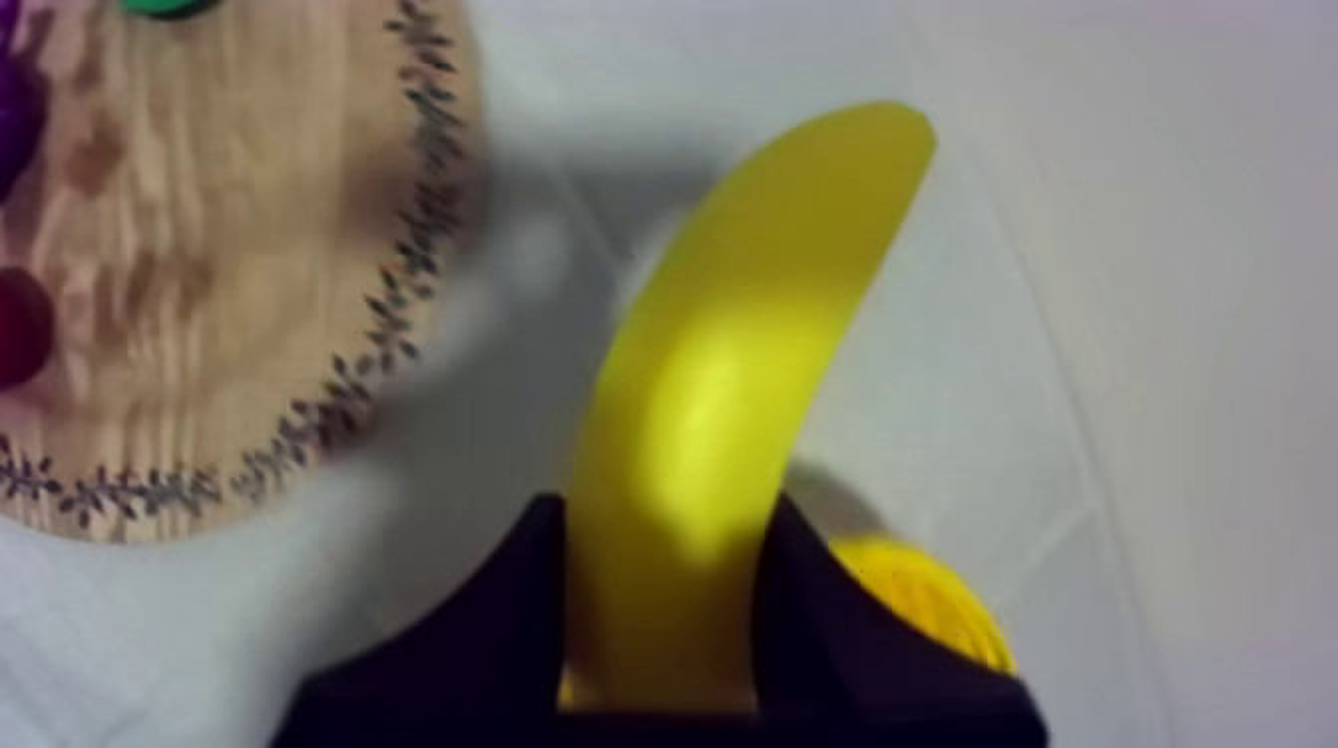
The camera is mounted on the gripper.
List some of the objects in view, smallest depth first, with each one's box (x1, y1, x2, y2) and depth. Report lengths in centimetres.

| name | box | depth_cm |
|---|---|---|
| yellow round object | [830, 537, 1017, 674] | 25.2 |
| round wooden board | [0, 0, 482, 543] | 25.6 |

